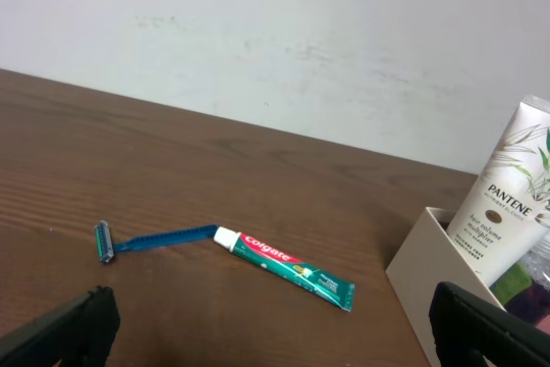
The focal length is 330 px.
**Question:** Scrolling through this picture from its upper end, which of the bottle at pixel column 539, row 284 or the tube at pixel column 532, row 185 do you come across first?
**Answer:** the tube

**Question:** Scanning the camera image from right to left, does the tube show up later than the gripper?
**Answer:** no

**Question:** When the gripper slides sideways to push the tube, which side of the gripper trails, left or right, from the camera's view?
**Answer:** left

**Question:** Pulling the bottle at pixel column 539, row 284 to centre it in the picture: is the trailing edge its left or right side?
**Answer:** right

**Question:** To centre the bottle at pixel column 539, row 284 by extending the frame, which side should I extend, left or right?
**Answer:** right

